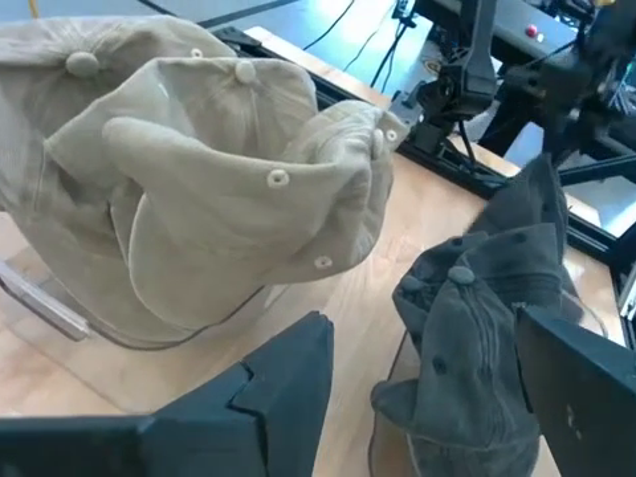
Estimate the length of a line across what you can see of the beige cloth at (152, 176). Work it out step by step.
Physical span ≈ 21.6 cm
Endpoints: (96, 317), (209, 36)
Span in the image = √((209 - 96)² + (317 - 36)²) = 303 px
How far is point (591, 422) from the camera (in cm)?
7.3
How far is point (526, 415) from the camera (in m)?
0.231
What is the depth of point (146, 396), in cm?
30.6
